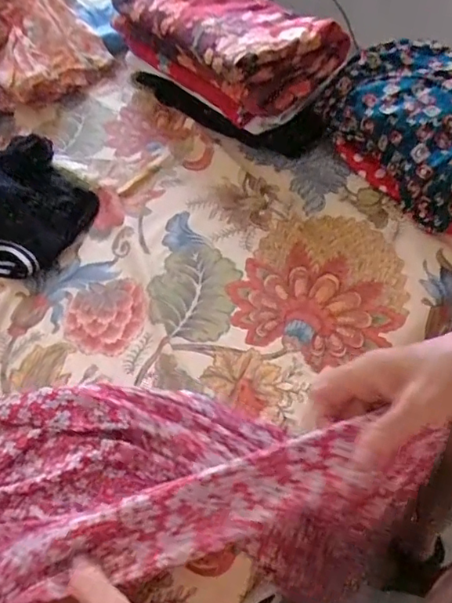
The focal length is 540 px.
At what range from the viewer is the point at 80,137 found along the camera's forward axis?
0.754 metres

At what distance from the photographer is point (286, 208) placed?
627mm

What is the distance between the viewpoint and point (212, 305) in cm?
57.2

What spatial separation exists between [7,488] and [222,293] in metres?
0.270

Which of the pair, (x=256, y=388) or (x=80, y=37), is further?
(x=80, y=37)

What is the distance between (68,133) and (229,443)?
50.3 cm

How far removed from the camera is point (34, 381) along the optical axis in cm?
53.8

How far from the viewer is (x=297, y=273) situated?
57.7 cm

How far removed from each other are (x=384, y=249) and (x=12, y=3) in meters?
0.657

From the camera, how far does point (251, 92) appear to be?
62.2cm

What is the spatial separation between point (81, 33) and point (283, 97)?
1.229 ft

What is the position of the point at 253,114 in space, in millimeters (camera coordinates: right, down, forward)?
(33, -219, 644)

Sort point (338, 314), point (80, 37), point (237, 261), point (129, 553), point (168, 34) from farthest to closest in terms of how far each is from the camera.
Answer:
point (80, 37)
point (168, 34)
point (237, 261)
point (338, 314)
point (129, 553)

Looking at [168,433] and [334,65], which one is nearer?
[168,433]

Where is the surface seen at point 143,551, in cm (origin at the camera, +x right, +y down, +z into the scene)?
(-5.9, 18.0, 38.9)

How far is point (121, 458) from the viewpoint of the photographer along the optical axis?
1.544 feet

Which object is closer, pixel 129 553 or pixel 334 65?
pixel 129 553

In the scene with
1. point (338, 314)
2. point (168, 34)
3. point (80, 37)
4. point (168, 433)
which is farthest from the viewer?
point (80, 37)

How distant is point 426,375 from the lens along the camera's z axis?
0.345 metres

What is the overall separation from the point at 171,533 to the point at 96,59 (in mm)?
690

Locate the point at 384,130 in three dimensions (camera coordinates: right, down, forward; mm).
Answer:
(172, -185, 583)

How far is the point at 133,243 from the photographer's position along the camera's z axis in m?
0.625

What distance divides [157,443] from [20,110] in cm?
54.7
